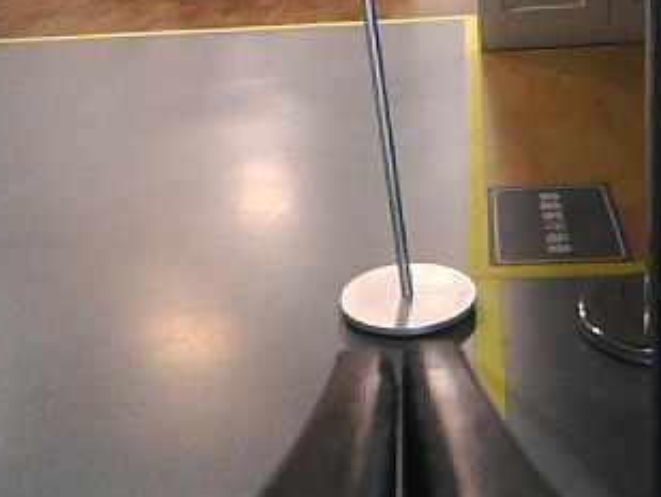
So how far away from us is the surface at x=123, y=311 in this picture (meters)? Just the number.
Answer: 2.27
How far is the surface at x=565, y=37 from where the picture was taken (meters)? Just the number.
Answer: 3.92
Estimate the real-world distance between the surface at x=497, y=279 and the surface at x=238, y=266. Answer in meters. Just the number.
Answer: 0.59
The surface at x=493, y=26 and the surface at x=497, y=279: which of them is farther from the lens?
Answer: surface at x=493, y=26
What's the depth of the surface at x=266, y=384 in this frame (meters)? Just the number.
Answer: 1.94
